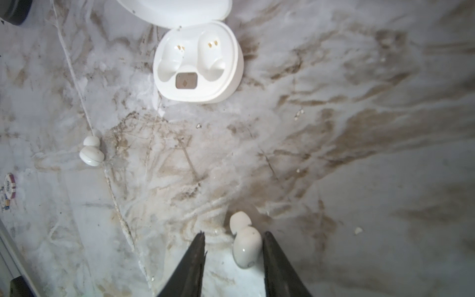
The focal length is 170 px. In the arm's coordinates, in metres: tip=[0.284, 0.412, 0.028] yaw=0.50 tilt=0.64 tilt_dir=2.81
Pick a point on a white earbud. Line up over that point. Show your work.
White earbud: at (247, 247)
Going straight down, the gripper lands at: (234, 242)
Error right in the picture ≈ 0.009 m
Error up in the picture ≈ 0.001 m
Picture right, in the arm's axes = (cos(yaw), sin(yaw)) = (cos(0.50), sin(0.50)) = (0.878, 0.479)
Picture up, in the arm's axes = (-sin(yaw), cos(yaw)) = (-0.479, 0.878)
Move = error right * picture right + error up * picture up = 0.009 * (0.878, 0.479) + 0.001 * (-0.479, 0.878) = (0.007, 0.005) m
Goal = tip + move = (0.284, 0.412) + (0.007, 0.005) = (0.291, 0.417) m
Distance to move = sqrt(0.007^2 + 0.005^2) = 0.009 m
Already lined up (within 0.02 m)? 0.009 < 0.02, so yes
